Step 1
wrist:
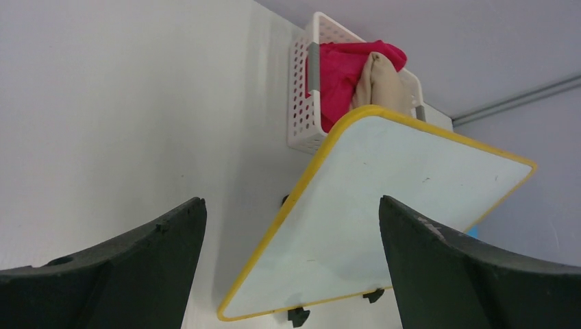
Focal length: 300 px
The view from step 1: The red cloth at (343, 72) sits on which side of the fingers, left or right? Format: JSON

{"value": "right"}

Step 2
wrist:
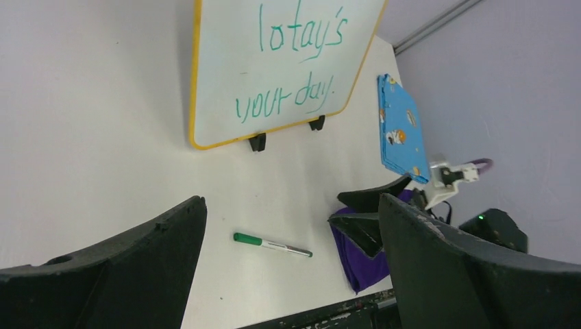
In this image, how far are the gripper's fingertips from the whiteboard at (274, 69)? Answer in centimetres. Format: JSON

{"value_cm": 30.1}

